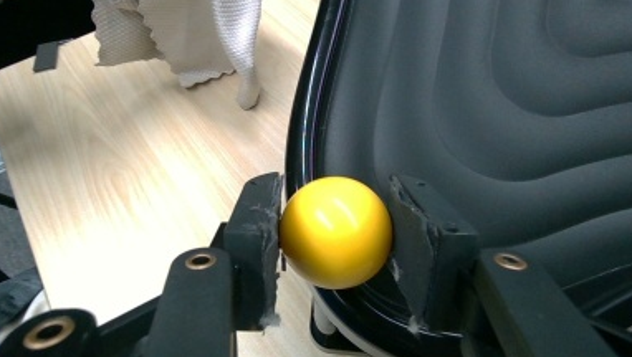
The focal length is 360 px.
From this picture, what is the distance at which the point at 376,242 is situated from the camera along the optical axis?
0.10m

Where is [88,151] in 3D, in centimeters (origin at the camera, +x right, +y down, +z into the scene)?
(-19.3, -2.3, 29.6)

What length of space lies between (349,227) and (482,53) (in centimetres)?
11.5

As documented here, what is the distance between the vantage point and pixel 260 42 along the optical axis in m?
0.37

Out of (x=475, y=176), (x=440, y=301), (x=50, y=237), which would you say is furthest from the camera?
(x=50, y=237)

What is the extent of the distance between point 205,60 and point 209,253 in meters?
0.30

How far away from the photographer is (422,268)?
3.21 inches

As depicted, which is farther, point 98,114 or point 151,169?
point 98,114

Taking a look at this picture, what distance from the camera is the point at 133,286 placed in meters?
0.23

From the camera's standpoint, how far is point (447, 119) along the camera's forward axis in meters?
0.16

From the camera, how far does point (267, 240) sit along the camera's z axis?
0.08 metres

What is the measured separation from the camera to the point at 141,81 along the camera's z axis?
34.3cm

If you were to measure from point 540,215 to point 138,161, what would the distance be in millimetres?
277

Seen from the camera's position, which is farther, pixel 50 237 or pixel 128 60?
pixel 128 60

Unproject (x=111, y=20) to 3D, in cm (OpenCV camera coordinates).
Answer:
(-15.3, -11.8, 26.3)

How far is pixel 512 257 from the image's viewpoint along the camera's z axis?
73mm

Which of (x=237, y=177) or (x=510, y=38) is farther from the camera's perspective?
(x=237, y=177)

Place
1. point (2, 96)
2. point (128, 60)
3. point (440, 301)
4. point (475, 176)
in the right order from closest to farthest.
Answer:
point (440, 301), point (475, 176), point (128, 60), point (2, 96)

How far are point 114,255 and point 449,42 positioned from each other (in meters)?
0.24

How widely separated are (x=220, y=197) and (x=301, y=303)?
0.10 metres

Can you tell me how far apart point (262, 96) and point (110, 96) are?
0.15 metres

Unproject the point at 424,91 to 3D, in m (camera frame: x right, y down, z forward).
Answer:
(0.048, -0.038, 0.161)

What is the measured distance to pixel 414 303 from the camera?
0.278 ft
